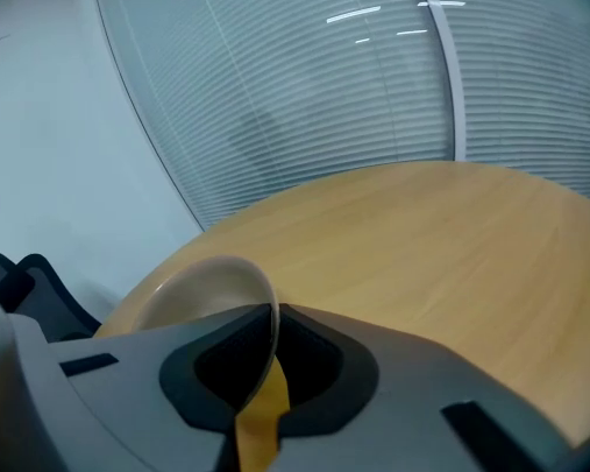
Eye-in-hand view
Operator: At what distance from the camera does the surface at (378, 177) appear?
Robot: 34.3 cm.
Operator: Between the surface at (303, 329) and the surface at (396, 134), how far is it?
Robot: 46.5 cm.
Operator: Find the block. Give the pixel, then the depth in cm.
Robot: I don't see the block anywhere in the frame.
